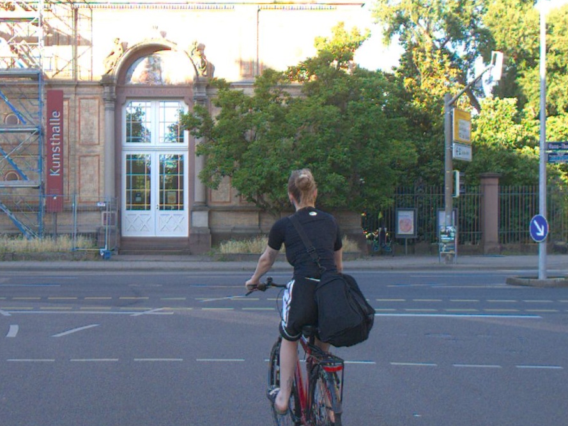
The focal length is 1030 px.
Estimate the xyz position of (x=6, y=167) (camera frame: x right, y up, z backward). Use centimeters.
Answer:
(-1093, 172, -3980)

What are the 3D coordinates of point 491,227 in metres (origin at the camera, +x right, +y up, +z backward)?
(8.25, -0.57, -42.54)

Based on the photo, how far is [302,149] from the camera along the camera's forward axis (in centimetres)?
3638

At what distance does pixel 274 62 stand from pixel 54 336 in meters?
28.7

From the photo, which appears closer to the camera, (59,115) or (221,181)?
(59,115)

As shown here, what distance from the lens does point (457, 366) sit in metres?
11.6

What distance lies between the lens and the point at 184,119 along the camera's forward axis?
3678 cm

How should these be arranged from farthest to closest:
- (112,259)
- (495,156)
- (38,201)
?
(495,156)
(38,201)
(112,259)

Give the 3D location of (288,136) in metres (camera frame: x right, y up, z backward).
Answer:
(0.14, 2.56, -36.24)

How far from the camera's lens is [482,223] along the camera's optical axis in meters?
42.8

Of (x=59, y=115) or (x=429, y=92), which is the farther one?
(x=429, y=92)

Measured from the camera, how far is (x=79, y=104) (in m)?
40.2

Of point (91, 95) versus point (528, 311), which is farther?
point (91, 95)

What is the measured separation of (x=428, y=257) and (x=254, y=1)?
11.6 m

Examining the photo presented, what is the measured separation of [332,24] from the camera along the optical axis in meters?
41.4

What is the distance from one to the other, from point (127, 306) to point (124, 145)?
23.3 metres

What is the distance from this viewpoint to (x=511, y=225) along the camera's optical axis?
46.1 metres

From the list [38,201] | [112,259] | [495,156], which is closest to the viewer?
[112,259]

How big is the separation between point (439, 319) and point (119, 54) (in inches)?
1034

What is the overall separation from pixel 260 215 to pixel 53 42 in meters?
10.5

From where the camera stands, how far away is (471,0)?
77281 millimetres

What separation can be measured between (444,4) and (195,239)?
4257 centimetres

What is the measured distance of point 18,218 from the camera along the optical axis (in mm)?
39578
